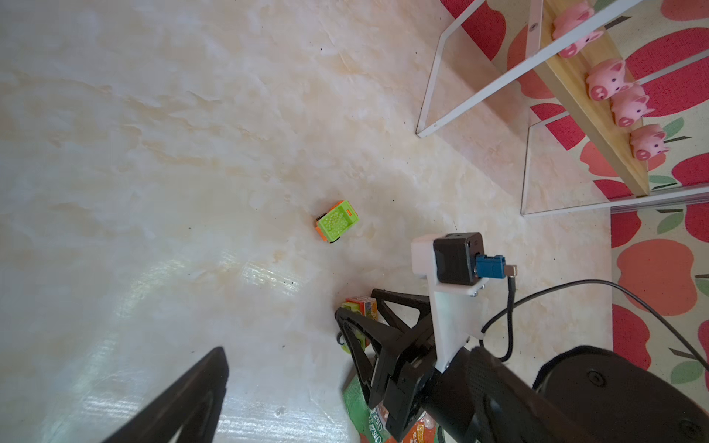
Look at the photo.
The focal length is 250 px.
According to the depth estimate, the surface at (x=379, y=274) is 306 mm from the camera.
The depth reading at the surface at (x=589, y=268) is 598 mm.
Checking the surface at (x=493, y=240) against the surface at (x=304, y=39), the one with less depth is the surface at (x=304, y=39).
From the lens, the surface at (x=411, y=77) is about 384 mm away.
